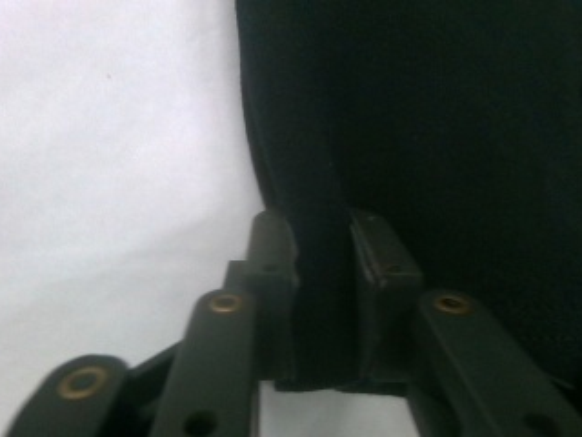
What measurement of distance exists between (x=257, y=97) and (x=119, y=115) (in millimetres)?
41

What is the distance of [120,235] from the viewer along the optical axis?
103 mm

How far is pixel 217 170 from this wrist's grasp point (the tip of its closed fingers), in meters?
0.035

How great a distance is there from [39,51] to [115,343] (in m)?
0.087

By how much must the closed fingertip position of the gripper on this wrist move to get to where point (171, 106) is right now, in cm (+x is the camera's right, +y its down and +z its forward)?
(-4.2, -4.1, 0.5)

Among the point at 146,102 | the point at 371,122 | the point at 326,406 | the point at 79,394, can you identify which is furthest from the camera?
the point at 371,122

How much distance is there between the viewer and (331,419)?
0.094 m

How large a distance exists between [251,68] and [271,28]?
0.019 metres

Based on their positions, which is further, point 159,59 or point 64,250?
point 159,59

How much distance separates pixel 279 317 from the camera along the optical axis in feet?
0.243

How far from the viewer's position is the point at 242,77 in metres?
0.114

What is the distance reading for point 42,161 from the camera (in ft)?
0.339

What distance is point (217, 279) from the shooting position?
0.106 meters

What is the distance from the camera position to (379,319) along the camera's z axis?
3.02 inches

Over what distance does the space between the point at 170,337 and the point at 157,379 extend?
1.48 inches

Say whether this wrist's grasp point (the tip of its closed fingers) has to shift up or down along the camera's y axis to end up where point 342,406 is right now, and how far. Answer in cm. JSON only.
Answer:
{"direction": "down", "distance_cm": 3.8}

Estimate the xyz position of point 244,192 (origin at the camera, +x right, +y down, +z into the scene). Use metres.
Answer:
(-0.013, -0.007, 0.112)

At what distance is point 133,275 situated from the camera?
0.101 meters

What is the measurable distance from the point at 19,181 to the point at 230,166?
56 mm

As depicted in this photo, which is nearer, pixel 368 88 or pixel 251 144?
pixel 251 144

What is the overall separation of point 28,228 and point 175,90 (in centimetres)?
5.7

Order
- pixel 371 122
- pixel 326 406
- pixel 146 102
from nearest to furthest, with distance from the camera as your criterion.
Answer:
pixel 326 406, pixel 146 102, pixel 371 122

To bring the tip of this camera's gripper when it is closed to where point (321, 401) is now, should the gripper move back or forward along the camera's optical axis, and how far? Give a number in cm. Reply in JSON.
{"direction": "back", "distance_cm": 1.9}

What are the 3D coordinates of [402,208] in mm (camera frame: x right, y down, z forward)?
(38, -3, 137)

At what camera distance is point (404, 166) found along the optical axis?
0.142 m

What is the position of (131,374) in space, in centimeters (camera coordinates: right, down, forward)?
(-2.5, 2.4, 6.0)
